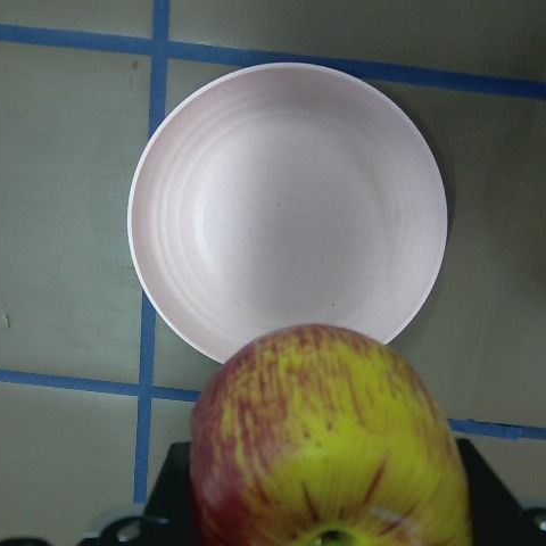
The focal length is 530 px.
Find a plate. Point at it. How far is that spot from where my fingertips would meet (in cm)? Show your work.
Where the fingertips would meet: pixel (317, 463), depth ≈ 16.0 cm
Plate: pixel (288, 201), depth ≈ 34.7 cm
Ahead = object depth − fingertip depth = 34.7 − 16.0 = 18.7 cm
Right of the fingertips ≈ -0.6 cm
Down from the fingertips ≈ -10.5 cm
Total distance = √(ahead² + right² + down²) = √(18.7² + (-0.6)² + (-10.5)²) = 21.5 cm
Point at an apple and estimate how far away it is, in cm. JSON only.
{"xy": [323, 444], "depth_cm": 11.6}
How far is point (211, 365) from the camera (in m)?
0.387
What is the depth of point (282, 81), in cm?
31.4
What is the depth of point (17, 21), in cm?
32.4
